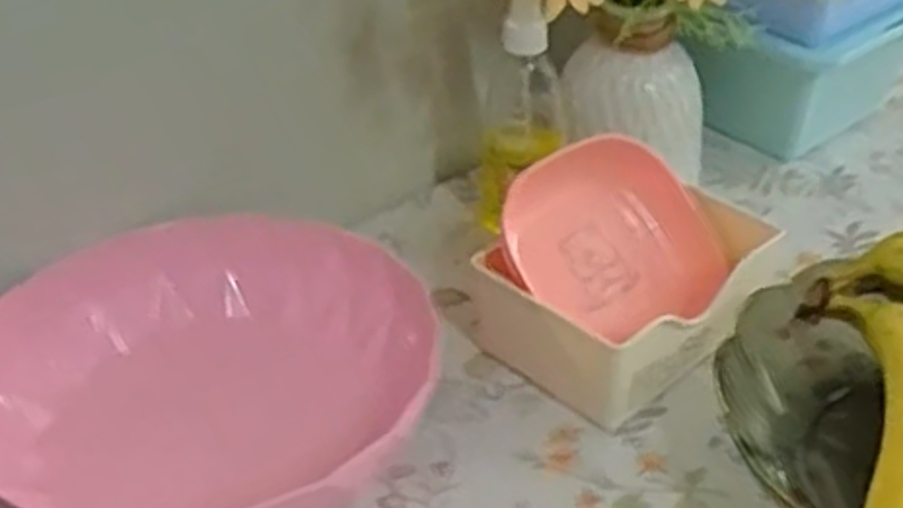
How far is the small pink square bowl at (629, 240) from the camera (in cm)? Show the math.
Endpoints: (580, 140), (686, 322)
Physical size ≈ 12.6 cm
Size in pixels = sqrt((686 - 580)^2 + (322 - 140)^2) = 211 px
Focal length ≈ 1130 px
Depth = focal length * physical size / size in pixels = 1130 * 12.6 / 211 = 67.5 cm
